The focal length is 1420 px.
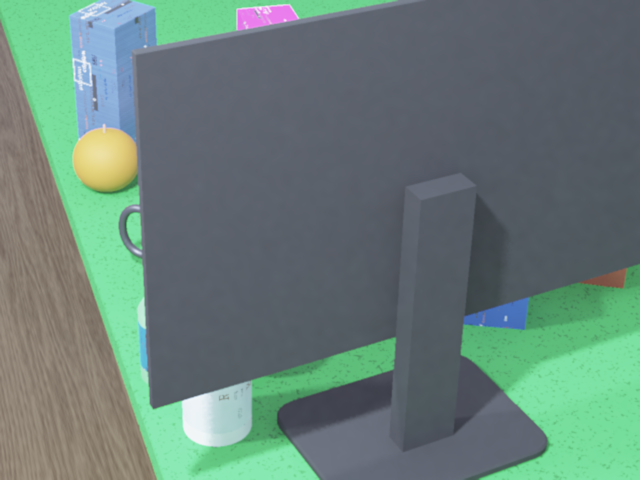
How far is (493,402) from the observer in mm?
1378

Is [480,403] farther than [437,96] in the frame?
Yes

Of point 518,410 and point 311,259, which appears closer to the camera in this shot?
point 311,259

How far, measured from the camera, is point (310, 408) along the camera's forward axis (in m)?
1.363

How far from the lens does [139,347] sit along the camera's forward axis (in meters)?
1.401

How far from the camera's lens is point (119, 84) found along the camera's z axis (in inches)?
67.36

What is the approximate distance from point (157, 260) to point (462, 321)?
305 mm

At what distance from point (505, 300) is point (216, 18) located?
39.63 inches

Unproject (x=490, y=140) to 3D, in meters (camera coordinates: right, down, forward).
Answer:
(0.145, -0.085, 1.210)

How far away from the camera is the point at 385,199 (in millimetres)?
1186

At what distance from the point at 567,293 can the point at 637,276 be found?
92 millimetres

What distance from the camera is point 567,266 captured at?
1.336 metres

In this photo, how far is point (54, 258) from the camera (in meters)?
3.091

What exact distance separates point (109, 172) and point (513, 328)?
51.9 centimetres

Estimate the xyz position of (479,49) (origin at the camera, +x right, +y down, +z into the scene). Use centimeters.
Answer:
(13.0, -15.5, 115.6)

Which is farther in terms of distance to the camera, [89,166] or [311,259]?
[89,166]

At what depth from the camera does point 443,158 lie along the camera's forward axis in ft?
3.919
